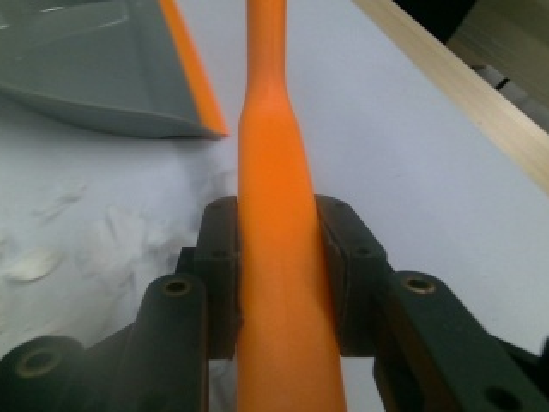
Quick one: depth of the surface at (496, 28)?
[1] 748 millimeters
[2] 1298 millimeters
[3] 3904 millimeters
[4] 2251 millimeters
[2] 1298 millimeters

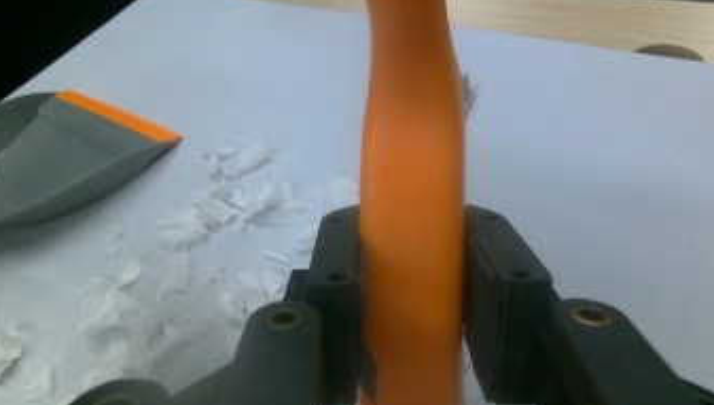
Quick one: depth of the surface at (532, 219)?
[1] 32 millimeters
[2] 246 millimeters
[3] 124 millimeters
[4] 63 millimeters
[2] 246 millimeters

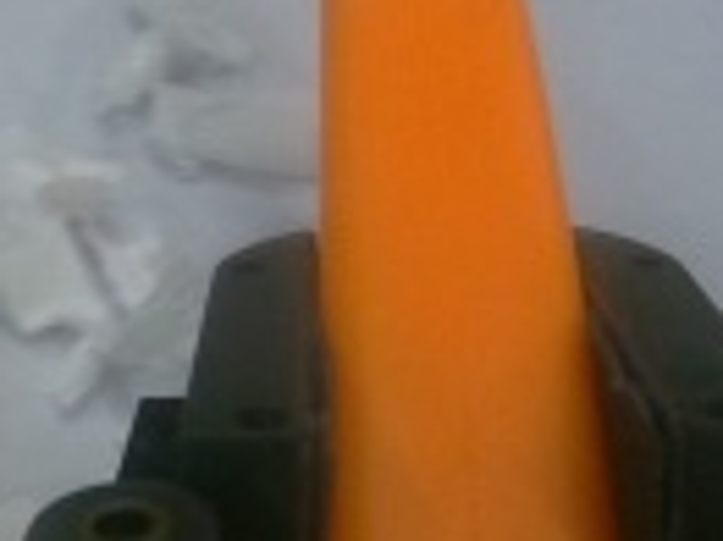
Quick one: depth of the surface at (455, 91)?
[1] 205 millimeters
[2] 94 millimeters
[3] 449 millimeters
[2] 94 millimeters

